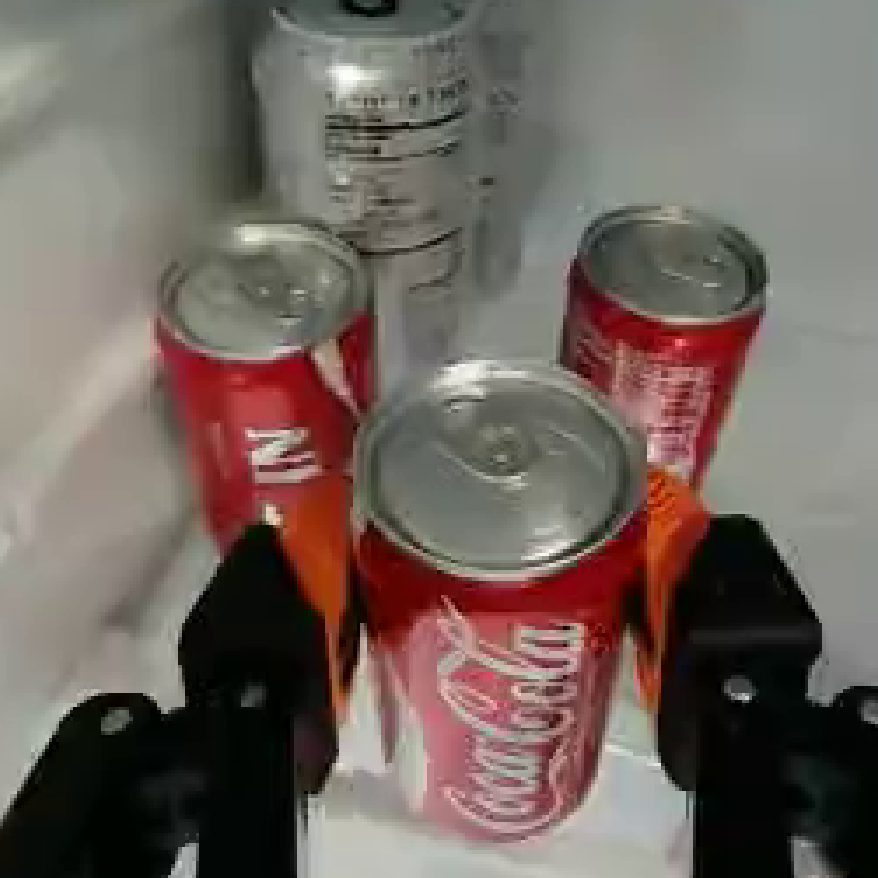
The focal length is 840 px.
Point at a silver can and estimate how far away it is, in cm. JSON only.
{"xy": [369, 43], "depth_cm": 21.6}
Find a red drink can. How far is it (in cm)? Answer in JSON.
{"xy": [501, 473], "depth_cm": 13.6}
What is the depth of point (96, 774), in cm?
11.3
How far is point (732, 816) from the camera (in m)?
0.107
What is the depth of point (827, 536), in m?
0.478
